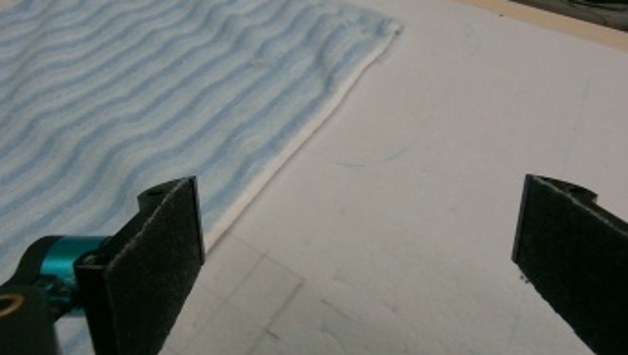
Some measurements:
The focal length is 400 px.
Along the camera's viewing axis, the towel at <110, 81> is 9 inches out.
Point <394, 8> sits 12 inches from the camera.
In the depth comparison of point <367, 196> and point <612, 299>, the closer one is point <612, 299>.
Point <156, 127> and point <623, 253> differ in depth, and the closer of them is point <623, 253>.
